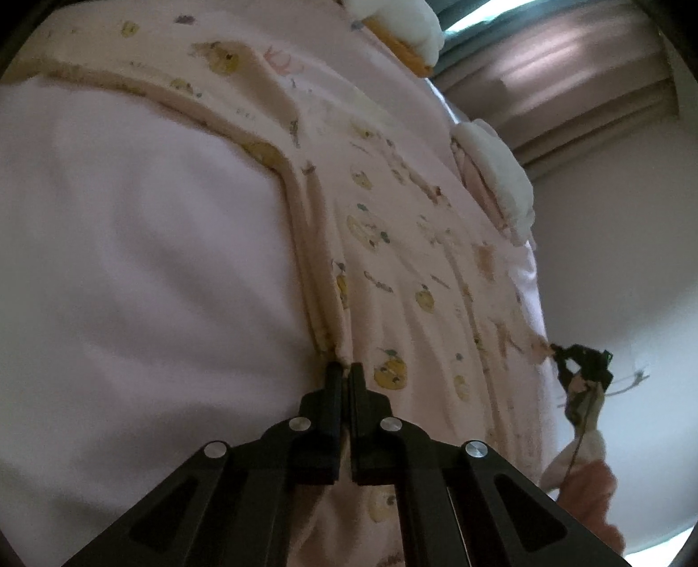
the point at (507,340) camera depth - 35.9 cm
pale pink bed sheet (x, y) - (124,243)
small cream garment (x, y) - (392,243)
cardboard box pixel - Not in view
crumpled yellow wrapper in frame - 0
